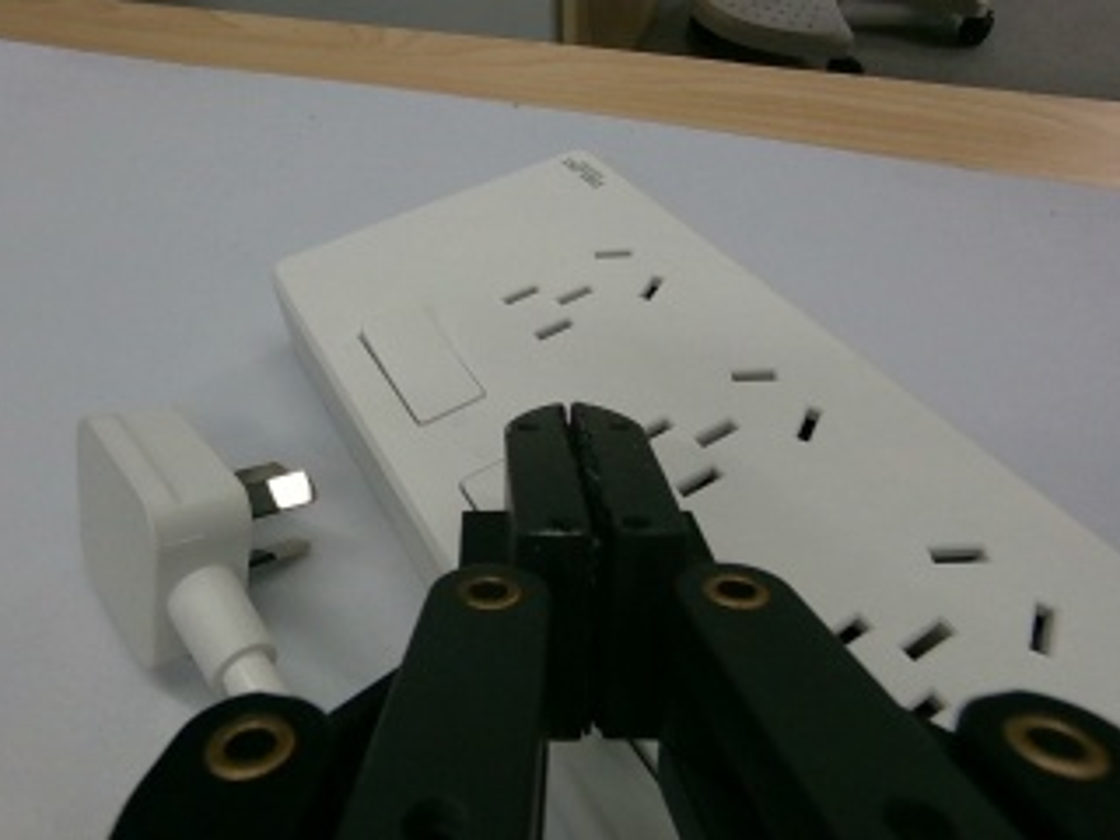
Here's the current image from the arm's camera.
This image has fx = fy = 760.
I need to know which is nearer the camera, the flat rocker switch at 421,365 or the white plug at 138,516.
The white plug.
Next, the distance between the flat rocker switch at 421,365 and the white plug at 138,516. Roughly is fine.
6cm.
